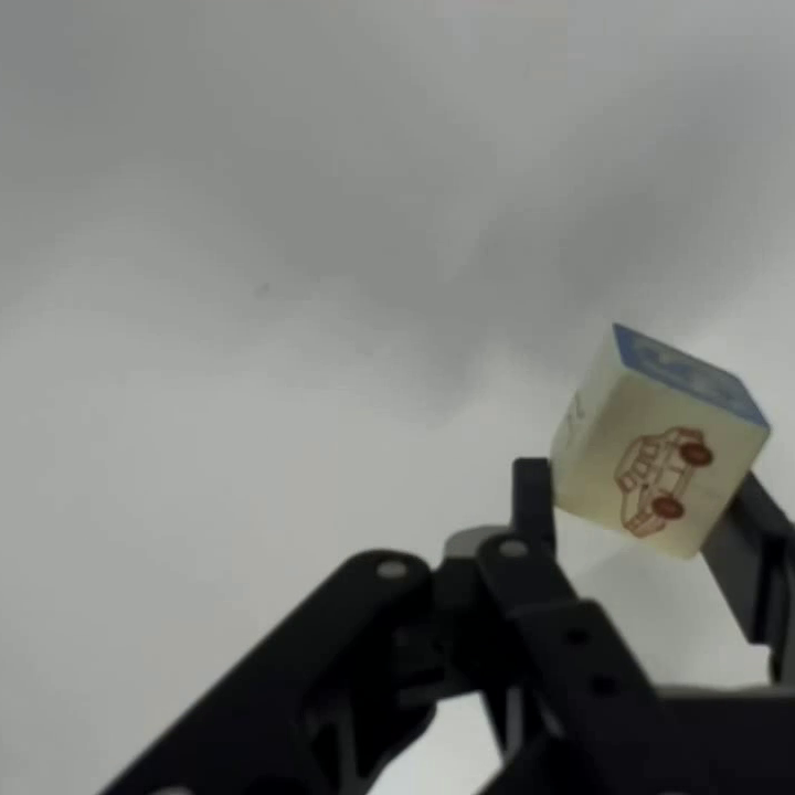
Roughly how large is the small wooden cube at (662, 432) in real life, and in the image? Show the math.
True span ≈ 3.7 cm
Edges: (617, 529), (697, 359)
Span in the image = √((697 − 617)² + (529 − 359)²) = 188 px
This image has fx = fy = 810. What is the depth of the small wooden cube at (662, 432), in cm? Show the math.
Distance from the camera = focal length × true span / span in the image = 810 × 3.7 / 188 = 15.9 cm
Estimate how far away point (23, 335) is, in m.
0.211
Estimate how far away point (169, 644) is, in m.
0.246
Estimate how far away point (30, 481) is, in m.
0.230
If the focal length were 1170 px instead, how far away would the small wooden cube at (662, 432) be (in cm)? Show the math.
Distance from the camera = focal length × true span / span in the image = 1170 × 3.7 / 188 = 23.0 cm
